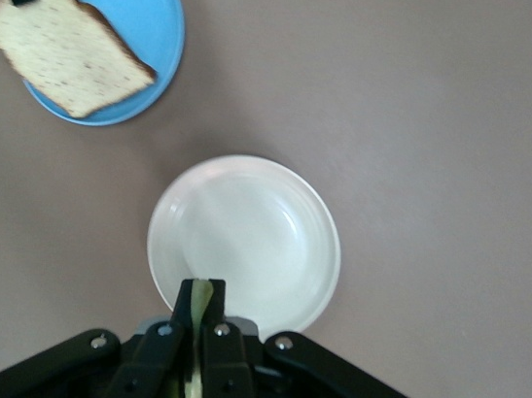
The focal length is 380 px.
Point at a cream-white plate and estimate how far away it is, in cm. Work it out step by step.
Pixel: (239, 220)
Endpoints: (154, 212), (339, 273)
Span in pixels = sqrt((339 - 154)^2 + (273 - 212)^2) = 195 px
True span ≈ 19.9 cm
Depth = focal length * true span / span in pixels = 380 * 19.9 / 195 = 38.8 cm
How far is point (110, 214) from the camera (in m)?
0.434
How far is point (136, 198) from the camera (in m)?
0.428
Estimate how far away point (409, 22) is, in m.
0.374
